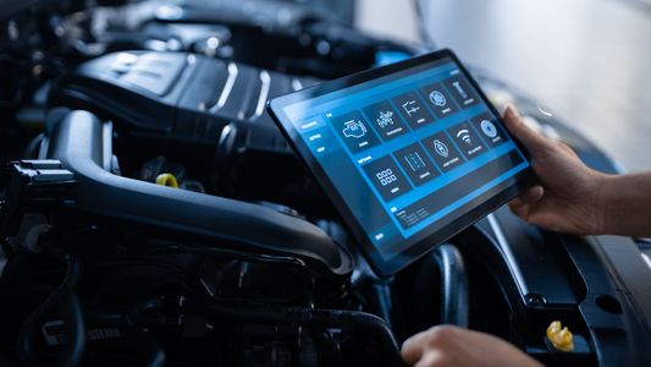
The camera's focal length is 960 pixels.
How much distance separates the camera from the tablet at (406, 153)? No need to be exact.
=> approximately 91 centimeters
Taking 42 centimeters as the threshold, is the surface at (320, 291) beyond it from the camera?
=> yes
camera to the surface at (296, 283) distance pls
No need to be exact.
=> approximately 89 centimeters
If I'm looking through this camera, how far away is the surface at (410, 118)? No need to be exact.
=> approximately 94 centimeters
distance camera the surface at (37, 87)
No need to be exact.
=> approximately 121 centimeters
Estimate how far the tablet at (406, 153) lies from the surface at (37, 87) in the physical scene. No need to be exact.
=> approximately 54 centimeters
